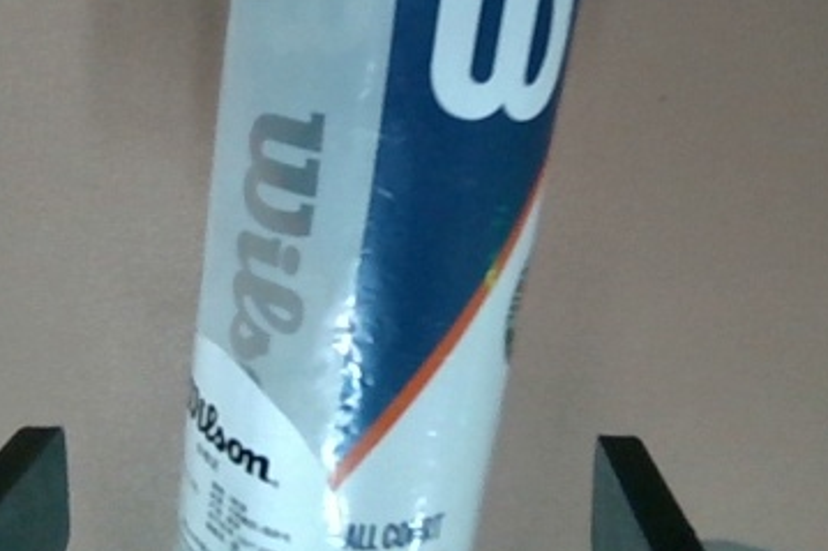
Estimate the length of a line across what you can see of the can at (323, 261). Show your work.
Actual size ≈ 6.7 cm
Edge pixels: (207, 248), (523, 284)
Size in pixels = √((523 − 207)² + (284 − 248)²) = 318 px
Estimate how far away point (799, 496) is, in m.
0.271
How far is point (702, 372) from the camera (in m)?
0.260
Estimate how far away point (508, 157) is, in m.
0.174
